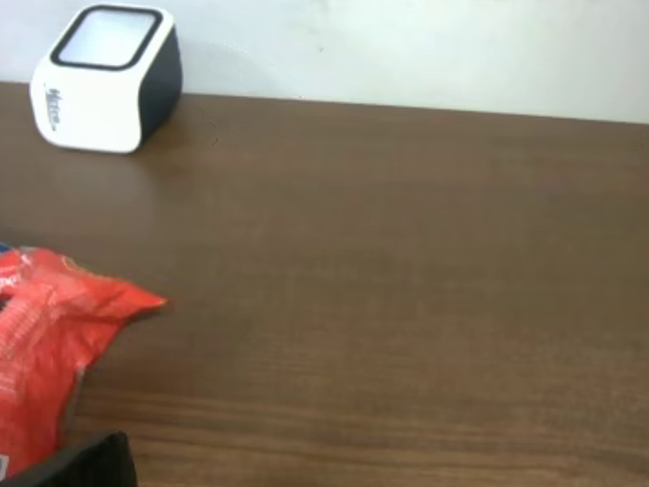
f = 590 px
Input: Can you estimate how far the surface at (x=224, y=226) is from the surface at (x=342, y=344)? No need to be exact. Don't use digits.
Output: Fifteen centimetres
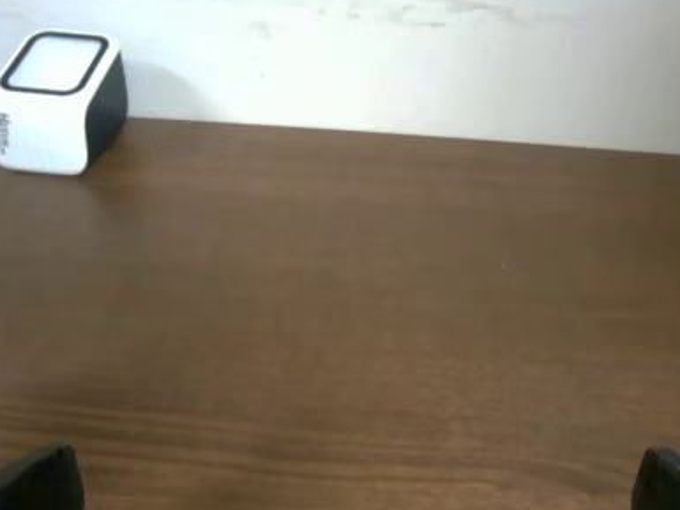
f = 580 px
Input: Can you estimate how far the pale wall at (x=504, y=22) is from the surface at (x=36, y=498)? No need to be exact. Don't use digits.
Output: Fifty-seven centimetres
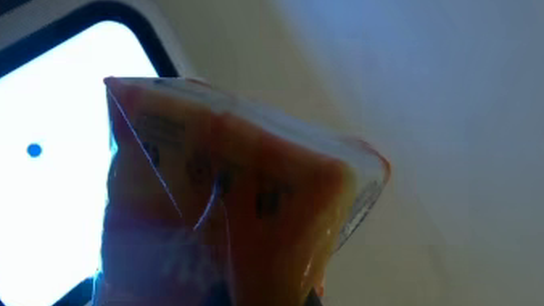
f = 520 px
Input: Can you estimate how far the surface at (x=287, y=105) is from the surface at (x=538, y=79)? No need to be exact. Don't use digits.
Output: Nine centimetres
